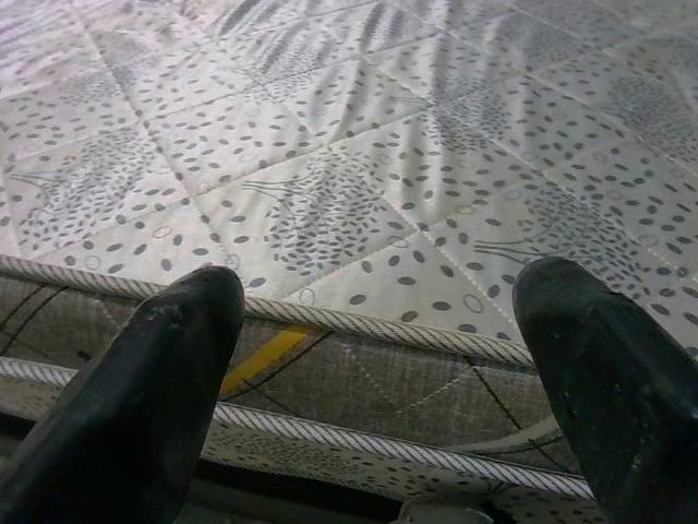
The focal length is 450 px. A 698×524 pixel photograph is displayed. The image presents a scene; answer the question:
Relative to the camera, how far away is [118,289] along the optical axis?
23.4cm

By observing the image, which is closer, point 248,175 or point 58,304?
point 58,304

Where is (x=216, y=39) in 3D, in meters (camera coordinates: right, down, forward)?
(-0.131, -0.215, 0.429)

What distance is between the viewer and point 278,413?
9.71 inches

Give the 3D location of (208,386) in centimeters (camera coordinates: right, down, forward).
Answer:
(-2.7, 2.4, 8.3)

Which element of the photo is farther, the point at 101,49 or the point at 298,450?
the point at 101,49

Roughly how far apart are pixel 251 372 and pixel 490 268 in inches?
5.48

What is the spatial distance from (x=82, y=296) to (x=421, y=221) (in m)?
0.194

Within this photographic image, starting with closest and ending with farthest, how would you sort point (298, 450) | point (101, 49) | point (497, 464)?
point (497, 464), point (298, 450), point (101, 49)

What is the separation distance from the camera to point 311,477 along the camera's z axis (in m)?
0.346

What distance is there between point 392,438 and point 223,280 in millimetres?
181

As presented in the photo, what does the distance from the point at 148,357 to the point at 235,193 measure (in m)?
0.231

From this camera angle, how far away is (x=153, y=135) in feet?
1.071

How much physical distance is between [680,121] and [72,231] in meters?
0.434

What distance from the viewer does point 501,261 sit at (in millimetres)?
243

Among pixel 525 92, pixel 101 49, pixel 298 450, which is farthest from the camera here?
pixel 101 49

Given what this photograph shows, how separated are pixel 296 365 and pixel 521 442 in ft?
0.391

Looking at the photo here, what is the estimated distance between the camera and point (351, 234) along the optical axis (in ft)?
0.845

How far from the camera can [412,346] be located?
21.4 centimetres

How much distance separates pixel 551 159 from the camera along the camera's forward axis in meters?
0.300

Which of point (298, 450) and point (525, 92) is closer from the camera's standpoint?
point (298, 450)

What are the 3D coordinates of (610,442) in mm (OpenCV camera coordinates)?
(39, 27, 66)

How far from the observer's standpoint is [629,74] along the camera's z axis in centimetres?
38.0
